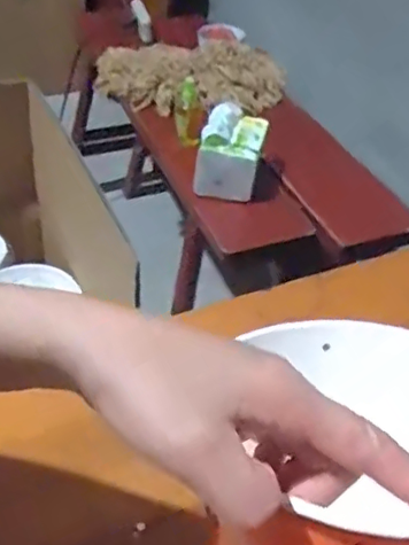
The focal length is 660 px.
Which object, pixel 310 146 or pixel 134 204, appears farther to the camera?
pixel 134 204

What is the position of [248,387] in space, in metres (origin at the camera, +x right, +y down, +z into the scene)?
(0.016, 0.042, 0.239)

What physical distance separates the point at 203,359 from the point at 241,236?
89.5cm

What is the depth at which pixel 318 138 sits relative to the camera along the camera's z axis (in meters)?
1.114

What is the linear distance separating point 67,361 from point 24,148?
2.570ft

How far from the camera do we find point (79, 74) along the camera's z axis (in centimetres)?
149.6

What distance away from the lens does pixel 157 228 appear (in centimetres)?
210.8

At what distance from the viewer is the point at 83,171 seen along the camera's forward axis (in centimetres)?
121.1

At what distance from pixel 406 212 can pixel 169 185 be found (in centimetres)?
95.2

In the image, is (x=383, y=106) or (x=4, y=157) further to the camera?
(x=383, y=106)

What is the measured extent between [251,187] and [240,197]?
0.090ft

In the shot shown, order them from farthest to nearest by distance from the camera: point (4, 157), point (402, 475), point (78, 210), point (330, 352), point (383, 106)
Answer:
point (383, 106), point (78, 210), point (4, 157), point (330, 352), point (402, 475)

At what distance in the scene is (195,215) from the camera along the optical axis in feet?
3.647

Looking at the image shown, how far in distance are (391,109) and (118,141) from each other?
0.747 meters

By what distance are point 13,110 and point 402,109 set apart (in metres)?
1.101

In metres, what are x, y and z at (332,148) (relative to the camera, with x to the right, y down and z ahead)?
(0.223, -0.216, 1.123)

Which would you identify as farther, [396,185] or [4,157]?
[396,185]

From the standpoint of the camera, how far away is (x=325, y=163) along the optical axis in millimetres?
1136

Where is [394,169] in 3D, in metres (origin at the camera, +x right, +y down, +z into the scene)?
(0.522, -0.284, 1.763)

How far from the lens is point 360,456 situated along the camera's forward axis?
240mm

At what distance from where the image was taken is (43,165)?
3.794 ft

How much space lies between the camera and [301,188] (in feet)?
3.810

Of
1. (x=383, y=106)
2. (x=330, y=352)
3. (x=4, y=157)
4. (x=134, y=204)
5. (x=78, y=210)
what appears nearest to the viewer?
(x=330, y=352)
